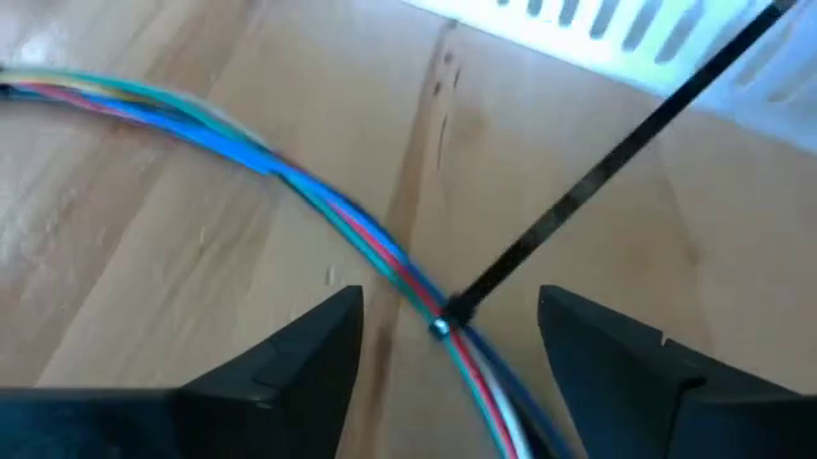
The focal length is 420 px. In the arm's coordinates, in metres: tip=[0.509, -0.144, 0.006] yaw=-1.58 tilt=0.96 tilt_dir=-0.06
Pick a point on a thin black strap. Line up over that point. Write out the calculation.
Thin black strap: pixel (464, 304)
Spot straight below the gripper: (445, 318)
Error right in the image ≈ 0.005 m
Error up in the image ≈ 0.005 m
Image right, in the arm's axes = (cos(yaw), sin(yaw)) = (cos(-1.58), sin(-1.58)) = (-0.009, -1.000)
Image up, in the arm's axes = (-sin(yaw), cos(yaw)) = (1.000, -0.009)
Move = error right · image right + error up · image up = 0.005 · (-0.009, -1.000) + 0.005 · (1.000, -0.009) = (0.005, -0.005) m
Goal = tip + move = (0.509, -0.144) + (0.005, -0.005) = (0.514, -0.149) m
Distance to move = √(0.005² + (-0.005)²) = 0.007 m
Already lined up (within 0.02 m)? 0.007 < 0.02, so yes
